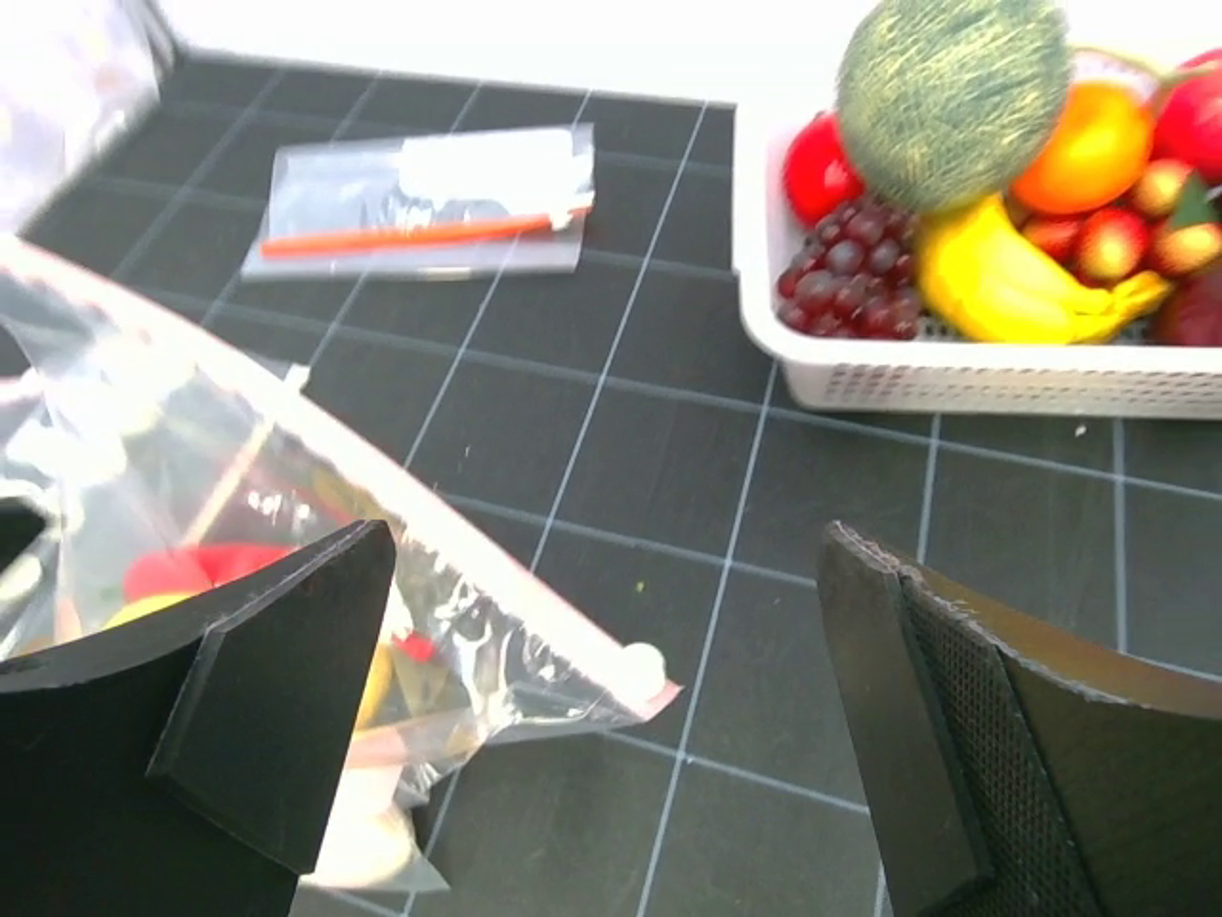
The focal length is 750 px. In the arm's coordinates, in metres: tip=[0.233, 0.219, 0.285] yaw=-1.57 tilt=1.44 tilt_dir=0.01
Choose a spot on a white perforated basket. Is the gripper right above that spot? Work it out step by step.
White perforated basket: pixel (957, 377)
Going straight down, the gripper lands at: (678, 777)
Gap right in the picture ≈ 0.162 m
Gap up in the picture ≈ 0.185 m
Picture right, in the arm's axes = (cos(yaw), sin(yaw)) = (cos(-1.57), sin(-1.57)) = (0.001, -1.000)
Picture up, in the arm's axes = (-sin(yaw), cos(yaw)) = (1.000, 0.001)
Move = gap right × picture right + gap up × picture up = 0.162 × (0.001, -1.000) + 0.185 × (1.000, 0.001) = (0.185, -0.162) m
New position = tip + move = (0.233, 0.219) + (0.185, -0.162) = (0.418, 0.057) m
Distance to move = √(0.185² + (-0.162)²) = 0.246 m
Lined up (within 0.02 m)? 0.246 ≥ 0.02, so no
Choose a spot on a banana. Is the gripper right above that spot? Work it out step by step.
Banana: pixel (995, 287)
Going straight down, the gripper lands at: (678, 777)
Gap right in the picture ≈ 0.197 m
Gap up in the picture ≈ 0.246 m
Picture right, in the arm's axes = (cos(yaw), sin(yaw)) = (cos(-1.57), sin(-1.57)) = (0.001, -1.000)
Picture up, in the arm's axes = (-sin(yaw), cos(yaw)) = (1.000, 0.001)
Move = gap right × picture right + gap up × picture up = 0.197 × (0.001, -1.000) + 0.246 × (1.000, 0.001) = (0.246, -0.197) m
New position = tip + move = (0.233, 0.219) + (0.246, -0.197) = (0.479, 0.022) m
Distance to move = √(0.246² + (-0.197)²) = 0.315 m
Lined up (within 0.02 m)? 0.315 ≥ 0.02, so no
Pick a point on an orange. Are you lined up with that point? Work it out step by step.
Orange: pixel (1093, 157)
Going straight down, the gripper lands at: (678, 777)
Gap right in the picture ≈ 0.254 m
Gap up in the picture ≈ 0.302 m
Picture right, in the arm's axes = (cos(yaw), sin(yaw)) = (cos(-1.57), sin(-1.57)) = (0.001, -1.000)
Picture up, in the arm's axes = (-sin(yaw), cos(yaw)) = (1.000, 0.001)
Move = gap right × picture right + gap up × picture up = 0.254 × (0.001, -1.000) + 0.302 × (1.000, 0.001) = (0.302, -0.254) m
New position = tip + move = (0.233, 0.219) + (0.302, -0.254) = (0.535, -0.035) m
Distance to move = √(0.302² + (-0.254)²) = 0.395 m
Lined up (within 0.02 m)? 0.395 ≥ 0.02, so no
